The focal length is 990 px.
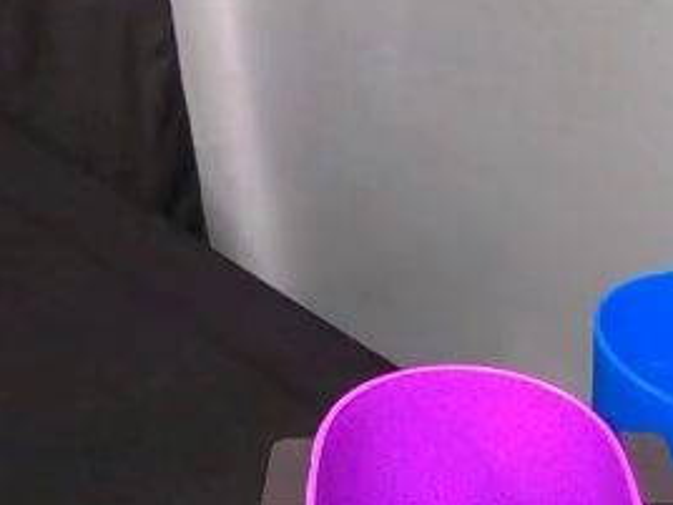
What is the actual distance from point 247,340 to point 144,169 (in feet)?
1.657

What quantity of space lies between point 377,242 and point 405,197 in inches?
2.98

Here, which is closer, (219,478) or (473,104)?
(219,478)

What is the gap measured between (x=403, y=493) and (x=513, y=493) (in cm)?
1.9

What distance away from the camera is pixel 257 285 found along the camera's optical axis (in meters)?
0.551

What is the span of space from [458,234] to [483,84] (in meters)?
0.155

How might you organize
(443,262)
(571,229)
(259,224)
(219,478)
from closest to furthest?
1. (219,478)
2. (571,229)
3. (443,262)
4. (259,224)

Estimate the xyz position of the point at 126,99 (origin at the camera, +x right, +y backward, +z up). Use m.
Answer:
(-0.198, -0.944, 0.147)

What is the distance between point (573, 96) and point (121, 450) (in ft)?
1.382

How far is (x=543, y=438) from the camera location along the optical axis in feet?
0.543

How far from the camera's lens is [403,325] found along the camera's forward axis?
0.996 meters

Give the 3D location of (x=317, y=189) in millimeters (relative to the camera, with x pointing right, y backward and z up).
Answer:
(-18, -1007, 65)

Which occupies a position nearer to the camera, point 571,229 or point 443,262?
point 571,229

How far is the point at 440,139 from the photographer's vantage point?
0.836m

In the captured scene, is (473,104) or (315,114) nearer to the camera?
(473,104)

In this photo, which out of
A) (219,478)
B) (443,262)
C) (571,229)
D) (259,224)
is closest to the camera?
(219,478)

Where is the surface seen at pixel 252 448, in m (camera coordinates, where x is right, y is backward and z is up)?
(-0.036, -0.445, -0.085)

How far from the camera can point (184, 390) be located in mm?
481

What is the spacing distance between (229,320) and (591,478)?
37.8cm

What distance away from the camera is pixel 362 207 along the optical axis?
95.9 cm

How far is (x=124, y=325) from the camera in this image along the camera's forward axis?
1.731ft

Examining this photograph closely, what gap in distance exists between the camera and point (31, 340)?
1.710ft

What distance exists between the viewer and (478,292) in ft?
2.901
